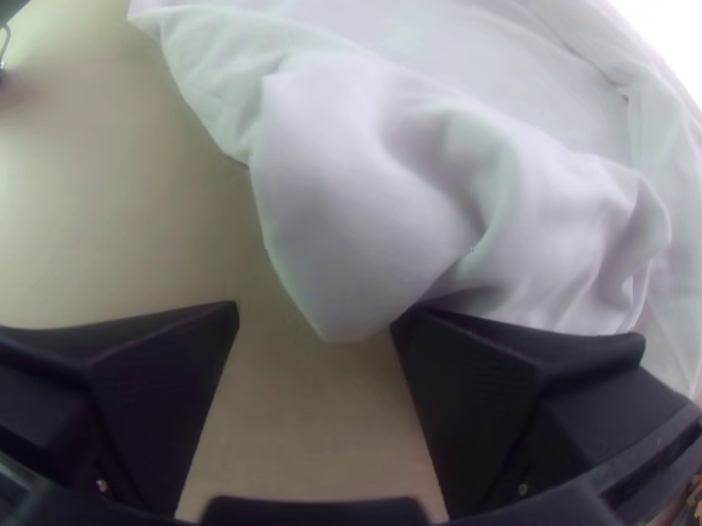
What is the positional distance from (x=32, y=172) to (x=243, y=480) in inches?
9.86

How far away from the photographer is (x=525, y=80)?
16.8 centimetres

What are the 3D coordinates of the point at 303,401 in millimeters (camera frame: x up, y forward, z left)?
(-62, 138, 19)

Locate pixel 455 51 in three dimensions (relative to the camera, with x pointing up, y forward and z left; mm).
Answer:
(128, 170, -69)

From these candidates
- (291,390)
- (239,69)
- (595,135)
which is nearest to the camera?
(239,69)

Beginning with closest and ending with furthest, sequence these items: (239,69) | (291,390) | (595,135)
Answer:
(239,69), (291,390), (595,135)

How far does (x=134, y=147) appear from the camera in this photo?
158 mm

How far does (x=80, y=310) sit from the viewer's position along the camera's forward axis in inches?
5.58

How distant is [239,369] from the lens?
0.139m

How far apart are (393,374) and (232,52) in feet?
0.507

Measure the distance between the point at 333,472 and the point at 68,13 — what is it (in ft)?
1.614

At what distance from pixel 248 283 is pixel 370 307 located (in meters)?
0.069

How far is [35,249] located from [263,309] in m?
0.168

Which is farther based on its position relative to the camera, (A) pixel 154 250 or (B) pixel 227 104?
(A) pixel 154 250

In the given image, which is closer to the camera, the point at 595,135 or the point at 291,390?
the point at 291,390

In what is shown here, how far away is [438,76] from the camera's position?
16.6 cm

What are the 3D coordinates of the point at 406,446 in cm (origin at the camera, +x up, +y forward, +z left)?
(-8.4, 13.4, -2.6)

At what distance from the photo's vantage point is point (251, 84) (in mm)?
109

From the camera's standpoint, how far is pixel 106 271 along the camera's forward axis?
0.146 m

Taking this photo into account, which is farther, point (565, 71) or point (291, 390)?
point (565, 71)

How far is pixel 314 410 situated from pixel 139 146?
0.171 metres

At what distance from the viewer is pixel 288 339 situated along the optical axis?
142mm

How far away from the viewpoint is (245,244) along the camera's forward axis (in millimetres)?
149
